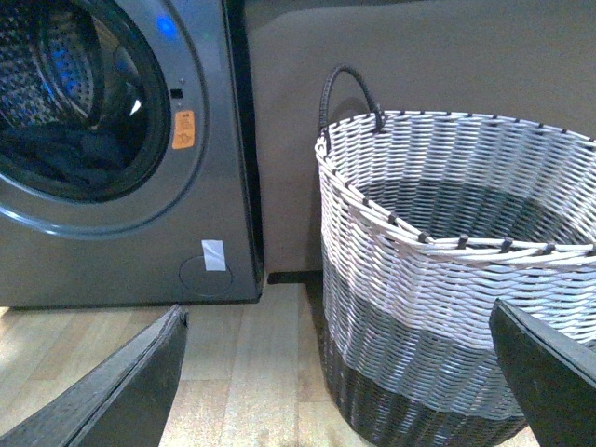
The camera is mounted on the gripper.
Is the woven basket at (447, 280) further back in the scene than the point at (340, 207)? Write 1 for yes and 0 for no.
0

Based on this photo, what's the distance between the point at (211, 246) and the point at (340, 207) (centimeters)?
41 centimeters

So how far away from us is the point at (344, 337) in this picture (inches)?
20 inches

